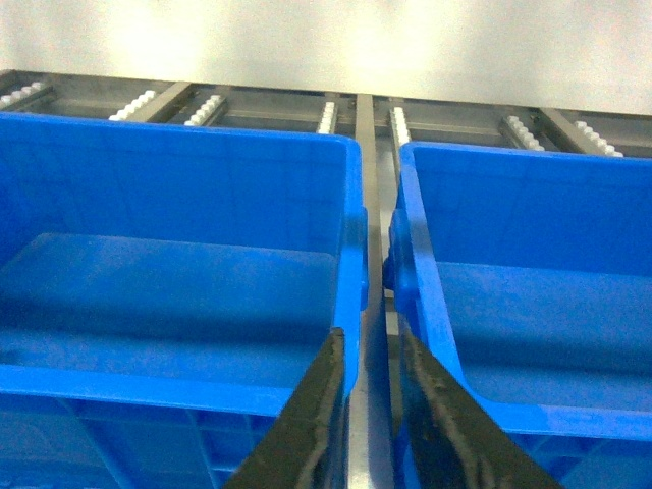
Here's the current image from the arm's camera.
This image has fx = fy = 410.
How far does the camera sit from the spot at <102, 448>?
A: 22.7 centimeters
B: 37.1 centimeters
A
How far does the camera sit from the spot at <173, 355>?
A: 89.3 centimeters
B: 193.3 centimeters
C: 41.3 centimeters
C
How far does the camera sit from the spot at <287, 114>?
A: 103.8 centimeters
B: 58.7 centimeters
A
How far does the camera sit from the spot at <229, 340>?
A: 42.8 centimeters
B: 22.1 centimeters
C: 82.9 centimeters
A
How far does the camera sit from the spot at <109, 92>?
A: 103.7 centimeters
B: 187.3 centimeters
A
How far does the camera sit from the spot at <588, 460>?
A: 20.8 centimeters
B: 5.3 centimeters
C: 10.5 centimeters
A
